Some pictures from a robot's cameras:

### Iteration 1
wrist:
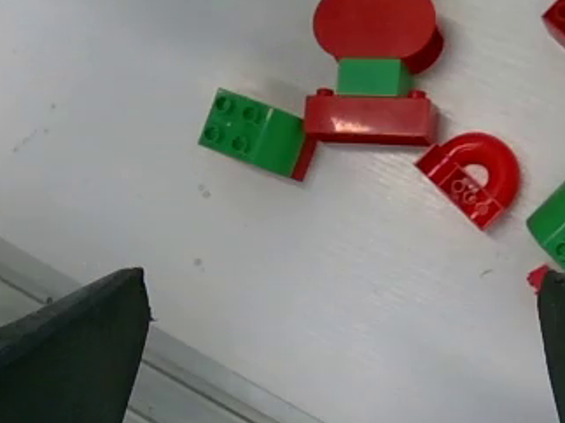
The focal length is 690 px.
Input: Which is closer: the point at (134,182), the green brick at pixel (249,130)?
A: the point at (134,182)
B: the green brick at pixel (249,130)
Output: B
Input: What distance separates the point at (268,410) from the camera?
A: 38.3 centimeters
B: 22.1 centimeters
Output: A
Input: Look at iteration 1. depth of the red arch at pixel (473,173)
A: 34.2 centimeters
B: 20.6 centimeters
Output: A
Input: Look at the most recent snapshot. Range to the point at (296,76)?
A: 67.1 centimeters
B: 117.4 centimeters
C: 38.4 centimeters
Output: C

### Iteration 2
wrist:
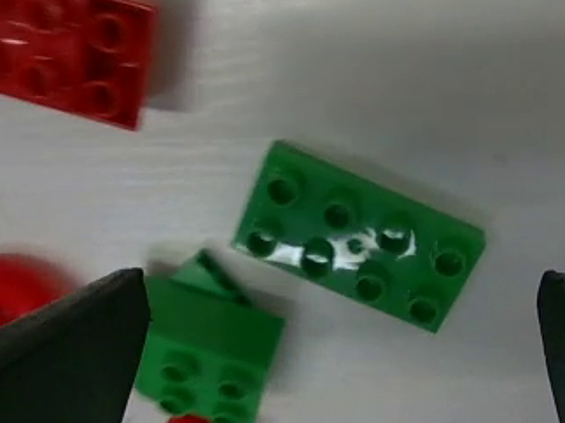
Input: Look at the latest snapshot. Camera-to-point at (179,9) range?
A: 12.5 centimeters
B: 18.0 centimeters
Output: B
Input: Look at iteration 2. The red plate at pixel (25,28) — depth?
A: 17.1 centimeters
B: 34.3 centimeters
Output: A

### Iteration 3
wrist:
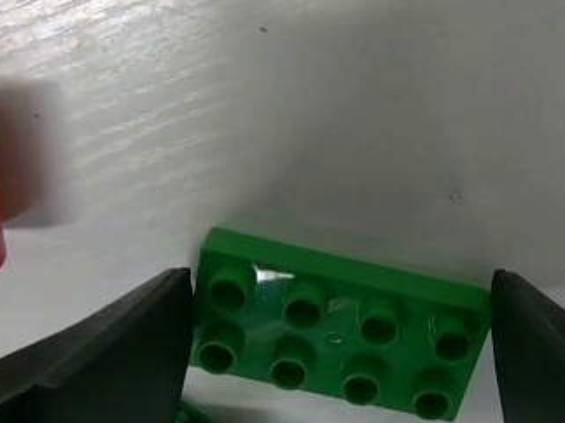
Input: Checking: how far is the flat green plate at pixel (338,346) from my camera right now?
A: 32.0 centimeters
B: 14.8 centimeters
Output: B
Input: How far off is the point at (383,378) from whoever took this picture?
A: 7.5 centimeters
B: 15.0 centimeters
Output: B
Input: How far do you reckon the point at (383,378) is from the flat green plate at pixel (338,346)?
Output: 1.3 centimeters.
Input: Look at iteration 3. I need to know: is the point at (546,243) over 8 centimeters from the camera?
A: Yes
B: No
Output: A
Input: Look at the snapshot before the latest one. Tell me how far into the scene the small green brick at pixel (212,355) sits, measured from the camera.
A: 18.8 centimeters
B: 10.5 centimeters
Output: A
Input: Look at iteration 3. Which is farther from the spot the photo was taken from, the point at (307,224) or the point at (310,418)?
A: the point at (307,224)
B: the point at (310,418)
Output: B
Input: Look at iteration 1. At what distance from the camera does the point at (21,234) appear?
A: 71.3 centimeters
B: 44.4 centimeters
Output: B
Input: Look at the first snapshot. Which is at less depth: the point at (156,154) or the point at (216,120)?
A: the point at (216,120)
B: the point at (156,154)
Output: A
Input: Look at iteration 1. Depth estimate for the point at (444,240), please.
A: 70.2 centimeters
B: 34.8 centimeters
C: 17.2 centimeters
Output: B
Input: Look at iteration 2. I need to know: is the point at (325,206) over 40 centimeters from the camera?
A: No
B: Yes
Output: A
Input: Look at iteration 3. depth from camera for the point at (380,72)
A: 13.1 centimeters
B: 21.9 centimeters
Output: A
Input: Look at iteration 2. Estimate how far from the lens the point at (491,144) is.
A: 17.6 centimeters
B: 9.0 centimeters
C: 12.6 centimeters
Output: A
